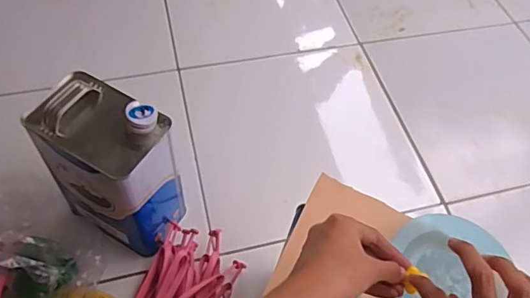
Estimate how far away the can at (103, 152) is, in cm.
67.5
